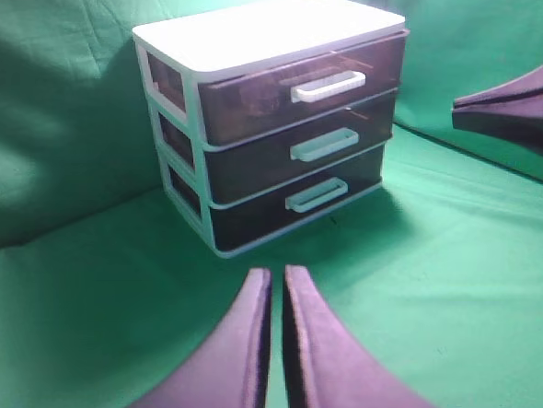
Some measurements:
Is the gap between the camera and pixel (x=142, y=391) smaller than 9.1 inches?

no

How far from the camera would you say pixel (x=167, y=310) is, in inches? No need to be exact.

24 inches

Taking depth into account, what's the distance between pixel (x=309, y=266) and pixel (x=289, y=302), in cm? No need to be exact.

57 centimetres

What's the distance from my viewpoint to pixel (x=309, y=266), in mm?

663 millimetres

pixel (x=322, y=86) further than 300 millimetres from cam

yes

